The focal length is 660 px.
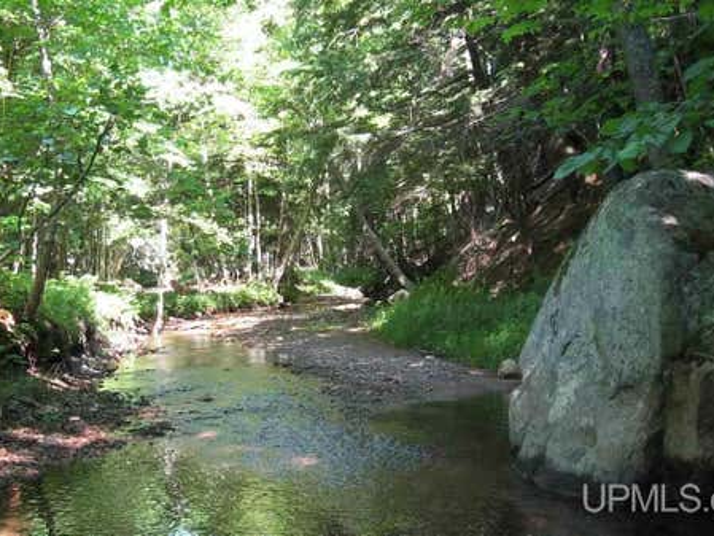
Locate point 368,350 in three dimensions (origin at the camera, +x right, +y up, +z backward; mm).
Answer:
(232, -1790, -14441)

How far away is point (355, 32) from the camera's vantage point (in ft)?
46.3

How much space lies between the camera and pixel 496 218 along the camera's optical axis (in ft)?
63.5

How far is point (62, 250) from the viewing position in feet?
69.5

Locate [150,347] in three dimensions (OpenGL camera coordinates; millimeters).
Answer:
(-5124, -1972, -16171)

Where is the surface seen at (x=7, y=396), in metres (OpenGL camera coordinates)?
(-4.26, -1.57, -7.84)

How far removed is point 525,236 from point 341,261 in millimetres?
28944

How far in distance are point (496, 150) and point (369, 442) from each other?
29.5 ft

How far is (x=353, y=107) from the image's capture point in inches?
619

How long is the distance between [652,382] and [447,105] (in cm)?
956

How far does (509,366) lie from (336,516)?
6400 mm

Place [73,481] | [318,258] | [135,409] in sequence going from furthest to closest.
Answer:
[318,258] > [135,409] > [73,481]

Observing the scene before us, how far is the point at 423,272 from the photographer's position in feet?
80.2

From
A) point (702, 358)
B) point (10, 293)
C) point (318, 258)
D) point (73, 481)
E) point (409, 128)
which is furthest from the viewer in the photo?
point (318, 258)

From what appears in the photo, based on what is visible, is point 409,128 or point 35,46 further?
point 409,128

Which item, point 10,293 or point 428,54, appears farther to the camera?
point 428,54

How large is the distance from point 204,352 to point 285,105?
10.7 meters

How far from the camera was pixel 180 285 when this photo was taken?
92.1 ft

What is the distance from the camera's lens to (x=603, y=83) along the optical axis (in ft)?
32.2

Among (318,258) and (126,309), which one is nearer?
(126,309)

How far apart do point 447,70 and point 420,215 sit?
10795 millimetres

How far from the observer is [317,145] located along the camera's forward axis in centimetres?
1625

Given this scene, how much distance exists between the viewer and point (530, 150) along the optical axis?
619 inches
